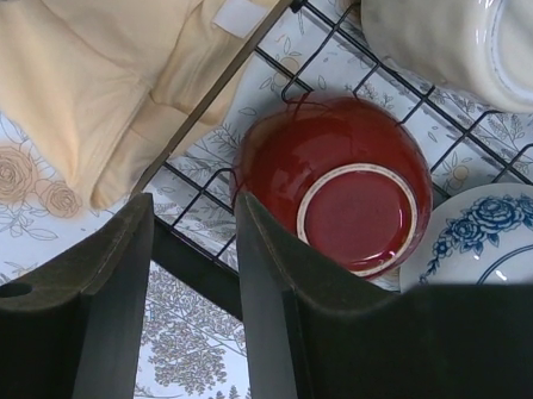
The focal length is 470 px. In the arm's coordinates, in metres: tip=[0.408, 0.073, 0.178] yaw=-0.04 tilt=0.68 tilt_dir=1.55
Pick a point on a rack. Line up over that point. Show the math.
Rack: at (204, 268)
Spot straight below the gripper: (199, 128)
Error right in the image ~ 0.003 m
Error up in the image ~ -0.085 m
Image right, in the arm's axes = (cos(yaw), sin(yaw)) = (cos(-0.04), sin(-0.04)) = (0.999, -0.040)
Image up, in the arm's axes = (-sin(yaw), cos(yaw)) = (0.040, 0.999)
Move = error right * image right + error up * image up = 0.003 * (0.999, -0.040) + (-0.085) * (0.040, 0.999) = (0.000, -0.085) m
Target = tip + move = (0.408, 0.073) + (0.000, -0.085) = (0.408, -0.012) m
Distance to move = sqrt(0.000**2 + (-0.085)**2) = 0.085 m
Lined up before the move (within 0.02 m)? 0.085 >= 0.02, so no
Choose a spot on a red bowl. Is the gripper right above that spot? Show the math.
Red bowl: at (332, 164)
Spot straight below the gripper: (199, 128)
Error right in the image ~ 0.065 m
Error up in the image ~ -0.007 m
Image right, in the arm's axes = (cos(yaw), sin(yaw)) = (cos(-0.04), sin(-0.04)) = (0.999, -0.040)
Image up, in the arm's axes = (-sin(yaw), cos(yaw)) = (0.040, 0.999)
Move = error right * image right + error up * image up = 0.065 * (0.999, -0.040) + (-0.007) * (0.040, 0.999) = (0.065, -0.010) m
Target = tip + move = (0.408, 0.073) + (0.065, -0.010) = (0.473, 0.063) m
Distance to move = sqrt(0.065**2 + (-0.010)**2) = 0.066 m
Lined up (within 0.02 m)? 0.066 >= 0.02, so no
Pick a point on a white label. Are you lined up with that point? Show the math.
White label: at (239, 16)
Spot straight below the gripper: (199, 128)
Error right in the image ~ 0.022 m
Error up in the image ~ 0.068 m
Image right, in the arm's axes = (cos(yaw), sin(yaw)) = (cos(-0.04), sin(-0.04)) = (0.999, -0.040)
Image up, in the arm's axes = (-sin(yaw), cos(yaw)) = (0.040, 0.999)
Move = error right * image right + error up * image up = 0.022 * (0.999, -0.040) + 0.068 * (0.040, 0.999) = (0.025, 0.067) m
Target = tip + move = (0.408, 0.073) + (0.025, 0.067) = (0.433, 0.140) m
Distance to move = sqrt(0.025**2 + 0.067**2) = 0.072 m
Lined up (within 0.02 m)? 0.072 >= 0.02, so no
